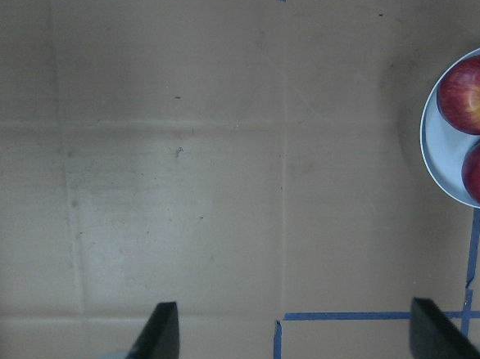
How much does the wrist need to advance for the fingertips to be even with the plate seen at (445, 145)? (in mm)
277 millimeters

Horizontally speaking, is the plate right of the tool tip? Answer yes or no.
yes

